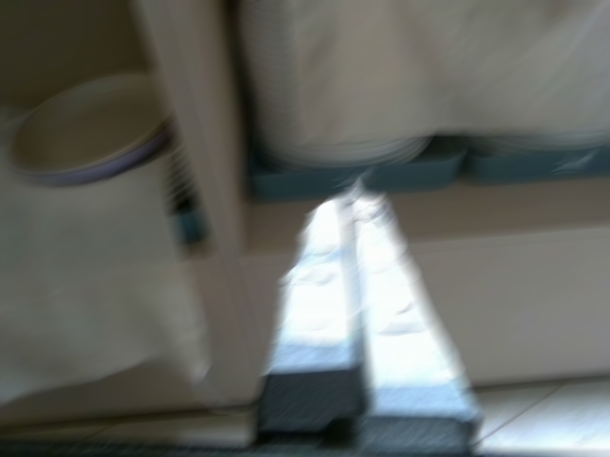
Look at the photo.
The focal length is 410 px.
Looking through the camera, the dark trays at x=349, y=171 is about 461 millimetres away.
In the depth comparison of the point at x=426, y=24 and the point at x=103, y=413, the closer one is the point at x=426, y=24.
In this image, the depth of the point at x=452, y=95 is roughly 405 millimetres.
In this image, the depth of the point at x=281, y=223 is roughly 454 millimetres.
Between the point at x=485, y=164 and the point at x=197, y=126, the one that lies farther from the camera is the point at x=485, y=164.
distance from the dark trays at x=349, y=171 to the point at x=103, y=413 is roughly 559 millimetres
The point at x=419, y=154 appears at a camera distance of 467 millimetres.
